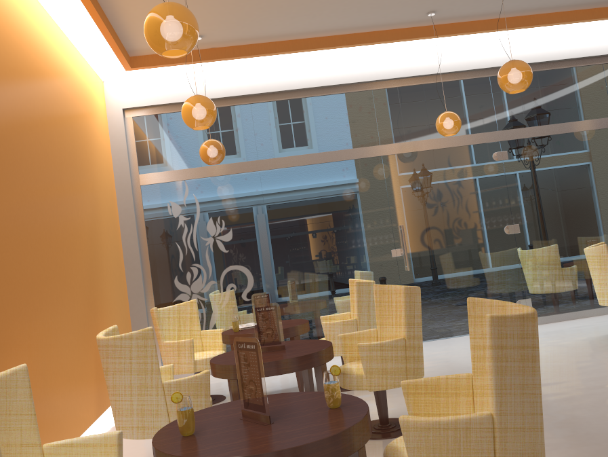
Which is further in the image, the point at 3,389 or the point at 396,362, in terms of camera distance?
the point at 396,362

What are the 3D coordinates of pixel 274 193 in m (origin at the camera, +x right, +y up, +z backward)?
(-0.38, 0.46, -7.84)

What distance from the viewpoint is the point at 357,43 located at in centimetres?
752

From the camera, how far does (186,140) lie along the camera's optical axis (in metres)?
7.78

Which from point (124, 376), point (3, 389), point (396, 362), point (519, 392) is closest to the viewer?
point (519, 392)

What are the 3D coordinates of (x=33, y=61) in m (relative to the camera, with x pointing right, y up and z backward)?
(-2.25, 1.39, -4.94)

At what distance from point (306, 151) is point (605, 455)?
17.5 ft

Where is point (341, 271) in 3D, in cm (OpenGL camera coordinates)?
(49, -56, -786)

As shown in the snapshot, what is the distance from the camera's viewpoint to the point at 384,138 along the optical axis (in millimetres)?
8019

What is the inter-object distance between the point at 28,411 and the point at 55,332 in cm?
231

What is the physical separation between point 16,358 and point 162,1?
147 inches

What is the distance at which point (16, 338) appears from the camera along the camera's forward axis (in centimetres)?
390

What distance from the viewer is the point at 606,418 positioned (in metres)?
3.97

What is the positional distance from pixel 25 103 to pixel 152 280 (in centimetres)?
343

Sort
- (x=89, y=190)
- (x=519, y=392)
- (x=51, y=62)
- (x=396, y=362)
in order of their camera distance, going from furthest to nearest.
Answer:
(x=89, y=190), (x=51, y=62), (x=396, y=362), (x=519, y=392)

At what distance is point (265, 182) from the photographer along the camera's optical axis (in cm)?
784

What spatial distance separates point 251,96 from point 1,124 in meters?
4.17

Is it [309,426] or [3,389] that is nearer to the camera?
[309,426]

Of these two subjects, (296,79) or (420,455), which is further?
(296,79)

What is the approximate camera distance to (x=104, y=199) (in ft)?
22.7

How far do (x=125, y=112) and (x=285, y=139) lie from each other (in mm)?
2089

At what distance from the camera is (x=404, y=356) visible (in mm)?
4104

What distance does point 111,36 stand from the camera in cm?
622
